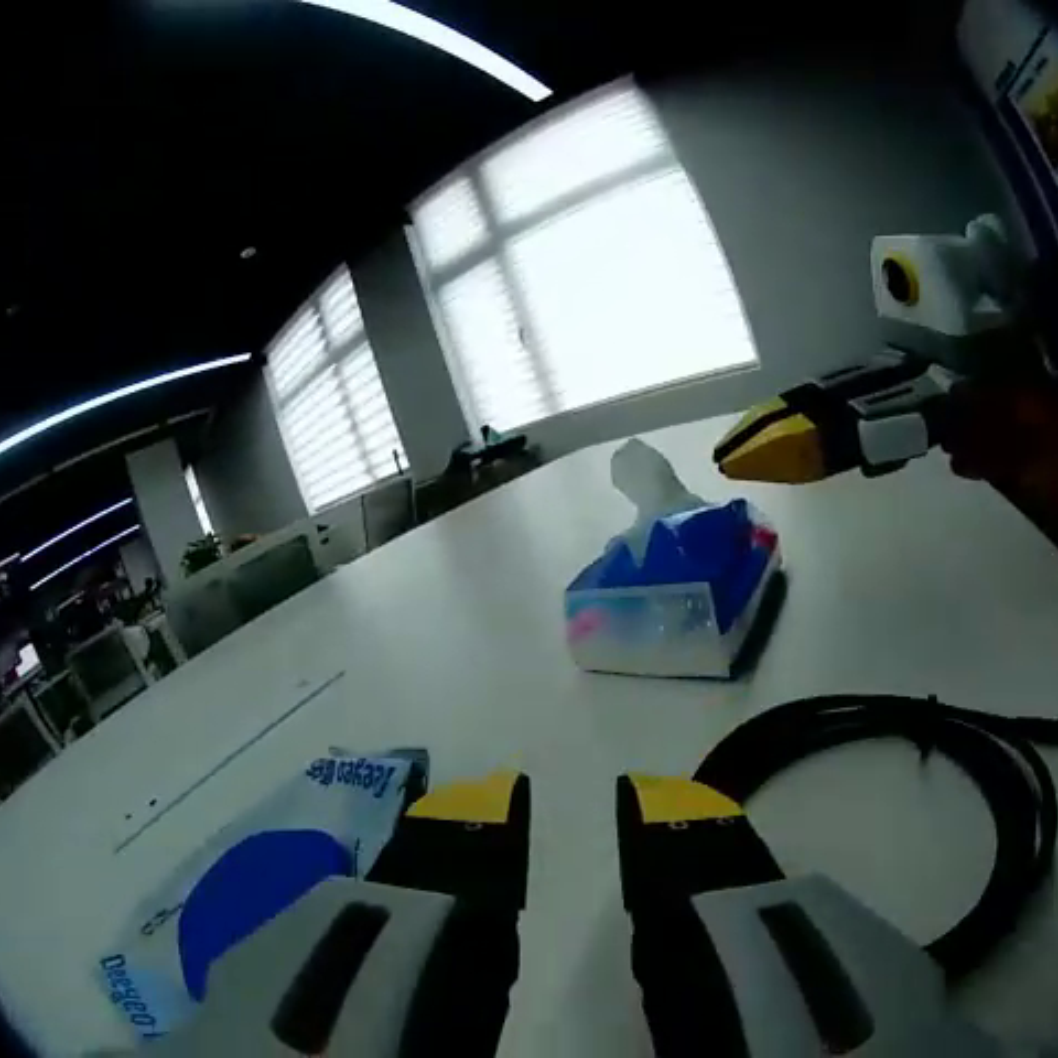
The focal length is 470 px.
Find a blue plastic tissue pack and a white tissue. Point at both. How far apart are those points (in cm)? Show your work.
Blue plastic tissue pack: pixel (673, 611), depth ≈ 23.8 cm
White tissue: pixel (644, 474), depth ≈ 32.2 cm
Gap across the image ≈ 8.5 cm
Depth gap = 32.2 − 23.8 = 8.4 cm
Straight-line distance = √(gap across the image² + depth gap²) = √(8.5² + 8.4²) = 12.0 cm
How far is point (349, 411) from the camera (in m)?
3.351
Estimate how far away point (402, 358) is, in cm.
289.8
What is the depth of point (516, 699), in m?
0.272
